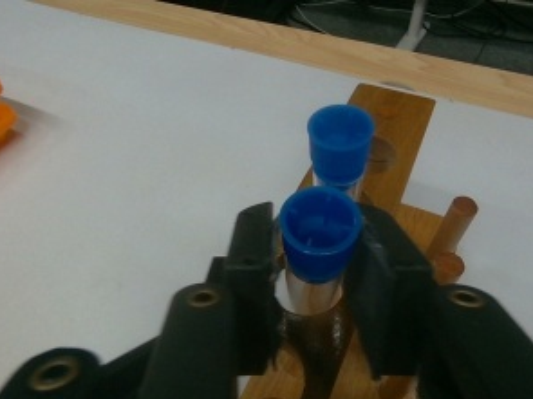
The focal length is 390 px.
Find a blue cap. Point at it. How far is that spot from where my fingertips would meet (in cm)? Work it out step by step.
Where the fingertips would meet: pixel (303, 238), depth ≈ 11.2 cm
Blue cap: pixel (318, 219), depth ≈ 8.0 cm
Forward = object depth - fingertip depth = 8.0 - 11.2 = -3.2 cm
Right of the fingertips ≈ 0.1 cm
Down from the fingertips ≈ -0.6 cm
Total distance = √(forward² + right² + down²) = √((-3.2)² + 0.1² + (-0.6)²) = 3.3 cm
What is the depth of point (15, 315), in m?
0.207
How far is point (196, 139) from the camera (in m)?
0.290
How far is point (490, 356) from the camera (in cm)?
5.5
